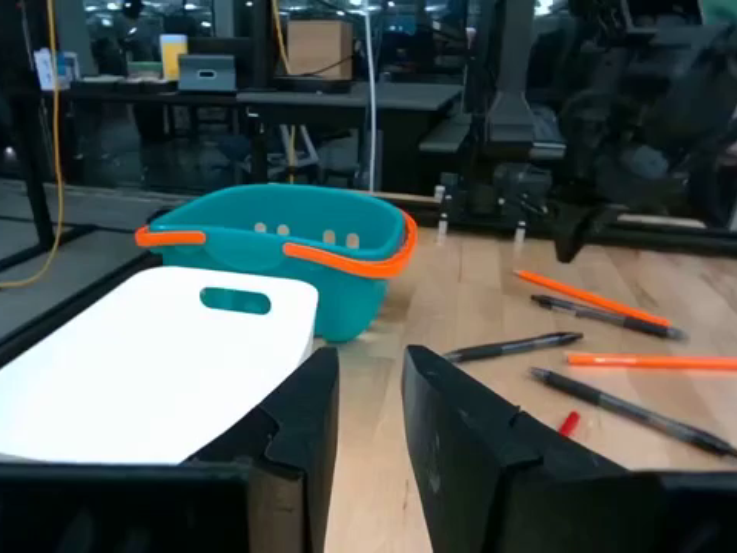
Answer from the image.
Between the point at (x=16, y=218) and the point at (x=714, y=297), which is at greater depth? -> The point at (x=16, y=218).
The point at (x=462, y=125) is it farther from camera than the point at (x=723, y=71)? -> Yes.
How far into the scene is the point at (x=177, y=160), counting from the camera? -> 125 inches.
Looking at this photo, what's the depth of the point at (x=611, y=429)? -> 14 inches.
What's the depth of the point at (x=659, y=466) in this frame? -> 13 inches.
Could you work out the distance between the point at (x=16, y=218) and the point at (x=723, y=71)? -> 152 inches.
Kindly provide the distance between the point at (x=659, y=466) and the point at (x=714, y=297). -> 13 inches.
